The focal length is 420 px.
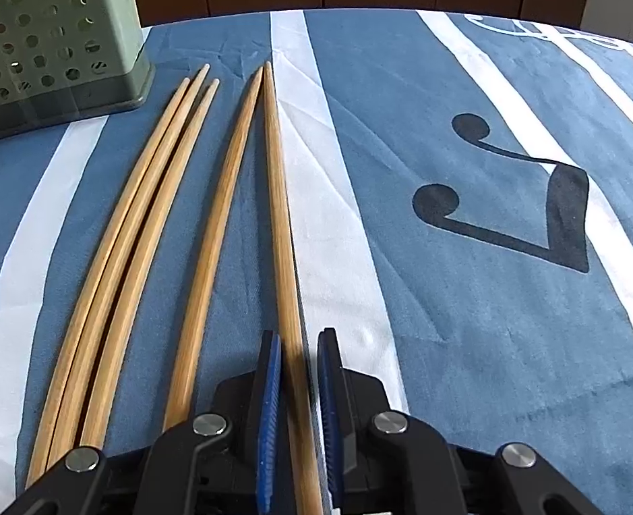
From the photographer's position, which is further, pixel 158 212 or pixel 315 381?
pixel 158 212

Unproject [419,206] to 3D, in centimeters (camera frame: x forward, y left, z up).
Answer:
(17.4, -4.4, 2.1)

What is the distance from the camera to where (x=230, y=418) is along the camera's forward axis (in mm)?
86

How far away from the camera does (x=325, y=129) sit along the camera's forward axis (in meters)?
0.208

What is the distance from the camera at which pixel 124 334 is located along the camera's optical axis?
0.436ft

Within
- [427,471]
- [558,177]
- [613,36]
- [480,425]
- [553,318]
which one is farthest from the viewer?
[613,36]

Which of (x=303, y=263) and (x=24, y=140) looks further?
(x=24, y=140)

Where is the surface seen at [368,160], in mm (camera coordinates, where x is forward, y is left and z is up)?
(193, -25, 46)

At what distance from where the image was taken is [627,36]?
113.3 cm

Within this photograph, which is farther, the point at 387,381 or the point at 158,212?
the point at 158,212

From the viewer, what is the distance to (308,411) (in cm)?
12.0

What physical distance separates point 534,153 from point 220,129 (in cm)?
17.1

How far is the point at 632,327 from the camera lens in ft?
0.443

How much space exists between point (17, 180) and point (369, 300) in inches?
7.91

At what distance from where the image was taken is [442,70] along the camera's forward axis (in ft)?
0.836

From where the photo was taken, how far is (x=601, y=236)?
0.541ft

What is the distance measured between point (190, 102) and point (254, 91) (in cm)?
3.8

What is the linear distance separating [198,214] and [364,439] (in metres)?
0.123

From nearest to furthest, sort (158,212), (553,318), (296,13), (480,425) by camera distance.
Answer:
(480,425) < (553,318) < (158,212) < (296,13)

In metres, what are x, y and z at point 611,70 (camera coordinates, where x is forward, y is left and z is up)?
(0.290, -0.282, 0.171)

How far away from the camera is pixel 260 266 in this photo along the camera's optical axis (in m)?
0.155

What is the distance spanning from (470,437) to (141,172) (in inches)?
6.86

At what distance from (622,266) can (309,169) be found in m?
0.155
